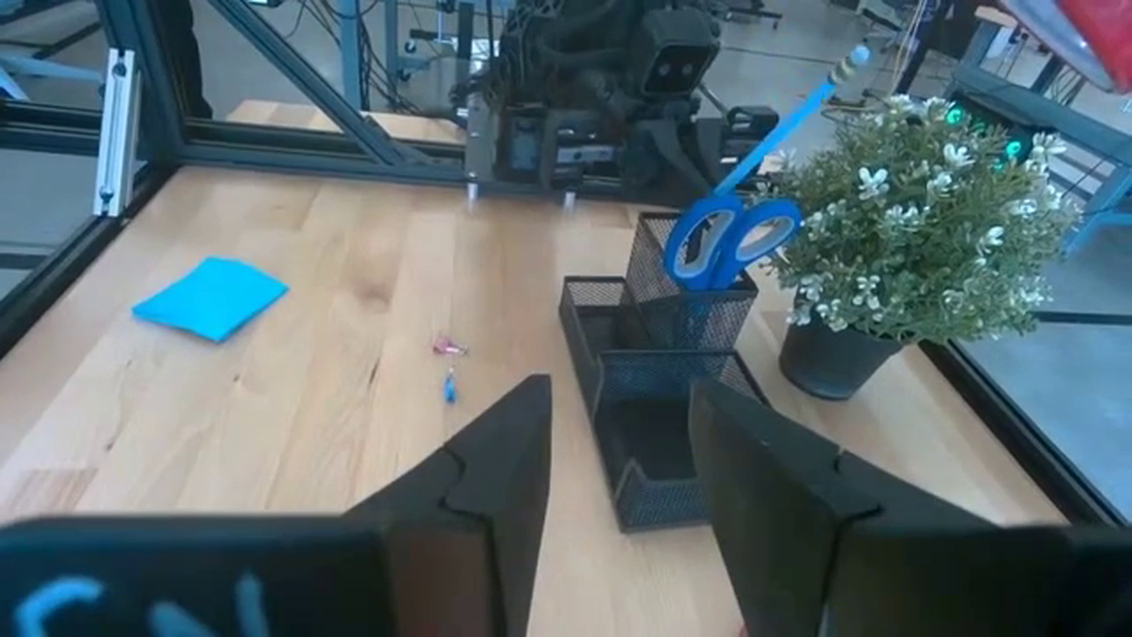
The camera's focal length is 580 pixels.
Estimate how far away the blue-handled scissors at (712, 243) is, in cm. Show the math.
Physical size ≈ 7.1 cm
Opposite edges: (671, 277), (768, 200)
Size in the image = √((768 − 671)² + (277 − 200)²) = 124 px
Depth = focal length × physical size ÷ size in the image = 580 × 7.1 ÷ 124 = 33.2 cm
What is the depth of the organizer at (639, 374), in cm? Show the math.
Physical size ≈ 11.6 cm
Opposite edges: (589, 413), (745, 368)
Size in the image = √((745 − 589)² + (413 − 368)²) = 162 px
Depth = focal length × physical size ÷ size in the image = 580 × 11.6 ÷ 162 = 41.5 cm
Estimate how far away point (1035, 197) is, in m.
0.333
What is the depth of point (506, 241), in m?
0.576
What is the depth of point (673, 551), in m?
0.341
